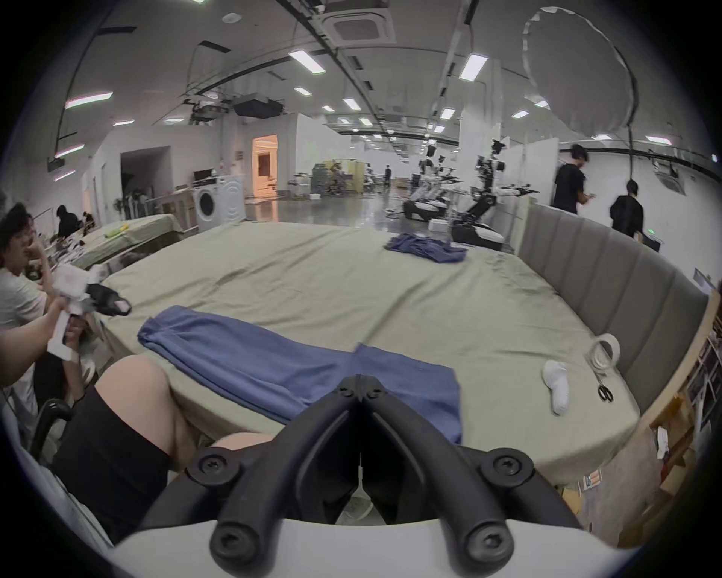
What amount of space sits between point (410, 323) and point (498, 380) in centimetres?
23.0

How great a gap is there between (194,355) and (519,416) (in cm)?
59.6

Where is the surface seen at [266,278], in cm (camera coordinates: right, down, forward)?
(-28.6, -3.2, 61.1)

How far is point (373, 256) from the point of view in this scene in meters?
0.825

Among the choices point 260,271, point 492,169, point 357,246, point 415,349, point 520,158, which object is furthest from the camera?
point 520,158

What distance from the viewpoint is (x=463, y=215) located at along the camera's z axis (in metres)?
2.529

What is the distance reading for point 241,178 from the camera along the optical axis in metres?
2.662

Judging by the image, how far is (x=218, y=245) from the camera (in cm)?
87.0

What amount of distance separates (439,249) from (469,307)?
0.388m

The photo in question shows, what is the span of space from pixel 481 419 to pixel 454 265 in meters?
0.657

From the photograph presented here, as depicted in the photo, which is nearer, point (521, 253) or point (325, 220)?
point (521, 253)

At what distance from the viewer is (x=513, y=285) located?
0.702m

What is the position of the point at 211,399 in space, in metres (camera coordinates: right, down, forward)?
(-0.238, 0.174, 0.257)

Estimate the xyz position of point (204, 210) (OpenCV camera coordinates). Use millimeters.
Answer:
(-2308, -1167, 2469)

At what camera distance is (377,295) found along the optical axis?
0.576 m

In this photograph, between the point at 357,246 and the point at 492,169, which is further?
the point at 492,169

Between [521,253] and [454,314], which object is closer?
[454,314]

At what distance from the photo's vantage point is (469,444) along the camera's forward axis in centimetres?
23.1

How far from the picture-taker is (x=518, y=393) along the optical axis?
0.989 feet

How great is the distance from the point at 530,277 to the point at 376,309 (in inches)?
31.01

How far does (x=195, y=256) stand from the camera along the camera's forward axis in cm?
75.1

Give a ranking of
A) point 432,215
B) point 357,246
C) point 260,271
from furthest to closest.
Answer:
point 432,215 → point 357,246 → point 260,271

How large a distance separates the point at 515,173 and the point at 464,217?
158.3 centimetres
